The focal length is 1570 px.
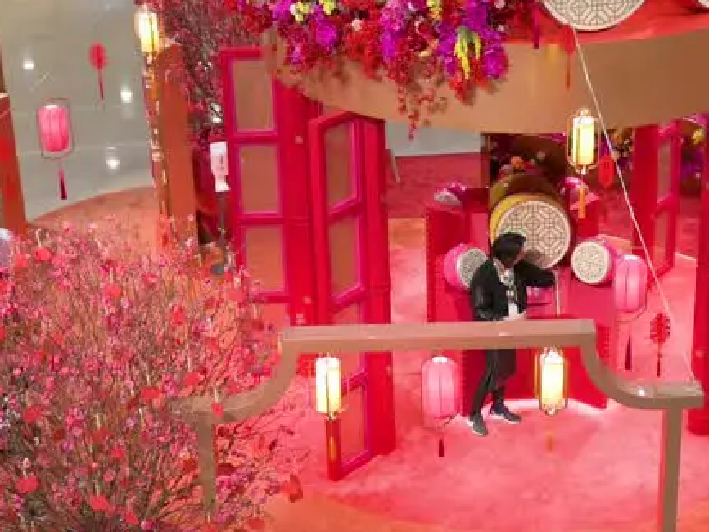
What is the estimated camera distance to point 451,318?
8867mm

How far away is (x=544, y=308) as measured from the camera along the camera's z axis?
8471 mm

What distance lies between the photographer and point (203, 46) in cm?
1016

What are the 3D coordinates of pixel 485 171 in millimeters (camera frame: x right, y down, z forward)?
(757, -548, 9029)

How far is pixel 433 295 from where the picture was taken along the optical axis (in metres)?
8.79

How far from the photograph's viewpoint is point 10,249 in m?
7.29

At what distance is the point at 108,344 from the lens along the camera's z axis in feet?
20.0

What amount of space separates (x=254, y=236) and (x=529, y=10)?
277 centimetres

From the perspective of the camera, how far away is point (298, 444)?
868 centimetres

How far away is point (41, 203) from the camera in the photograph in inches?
466

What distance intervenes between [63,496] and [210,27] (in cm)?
472

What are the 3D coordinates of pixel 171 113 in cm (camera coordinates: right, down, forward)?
(-115, -97, 1011)

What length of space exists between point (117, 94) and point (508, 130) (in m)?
7.21

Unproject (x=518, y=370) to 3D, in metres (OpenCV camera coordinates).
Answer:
(0.94, 0.60, 8.99)

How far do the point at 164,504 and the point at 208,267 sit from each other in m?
2.55

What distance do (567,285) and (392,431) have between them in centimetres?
127

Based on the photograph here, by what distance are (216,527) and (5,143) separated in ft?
9.72

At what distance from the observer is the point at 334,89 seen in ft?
25.1
